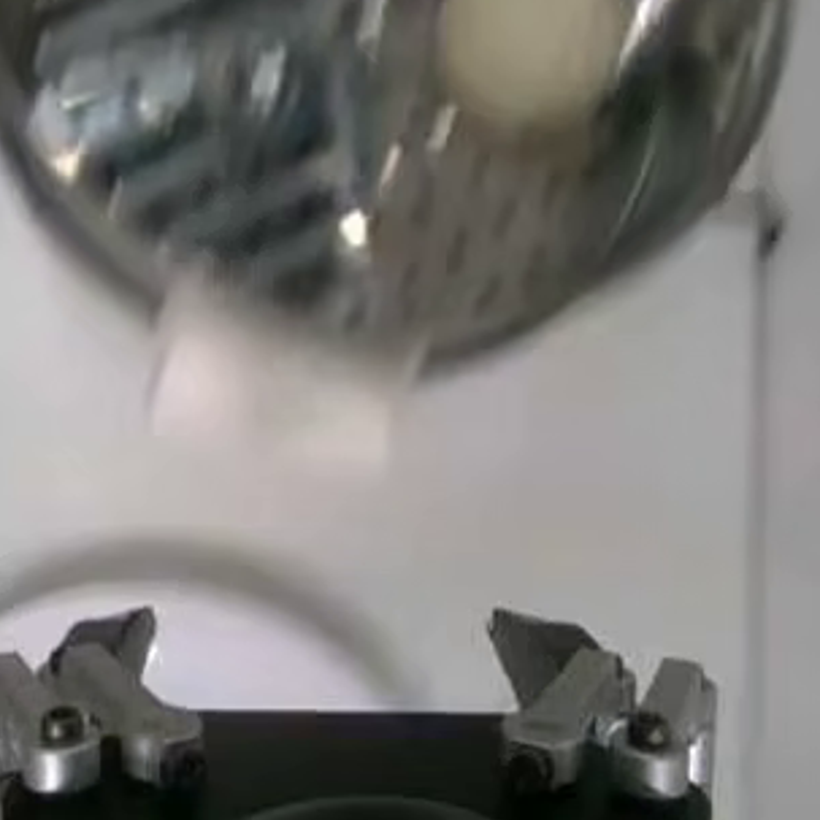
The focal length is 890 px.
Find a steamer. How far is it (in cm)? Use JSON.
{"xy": [223, 163], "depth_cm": 34.6}
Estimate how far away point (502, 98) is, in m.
0.349
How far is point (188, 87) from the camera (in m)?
0.346
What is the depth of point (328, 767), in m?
0.150
